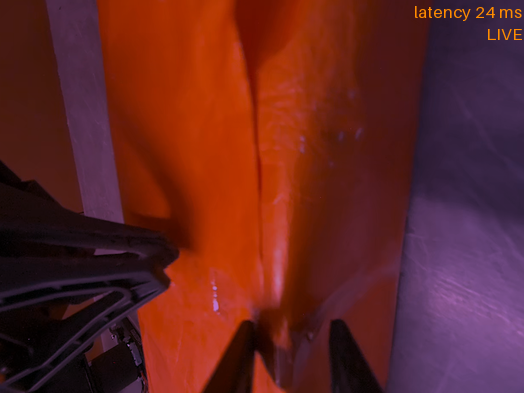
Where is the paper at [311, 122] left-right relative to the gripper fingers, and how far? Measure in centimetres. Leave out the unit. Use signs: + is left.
-0.5

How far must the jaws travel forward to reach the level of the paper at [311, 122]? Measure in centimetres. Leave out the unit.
0.8

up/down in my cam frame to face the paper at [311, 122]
up

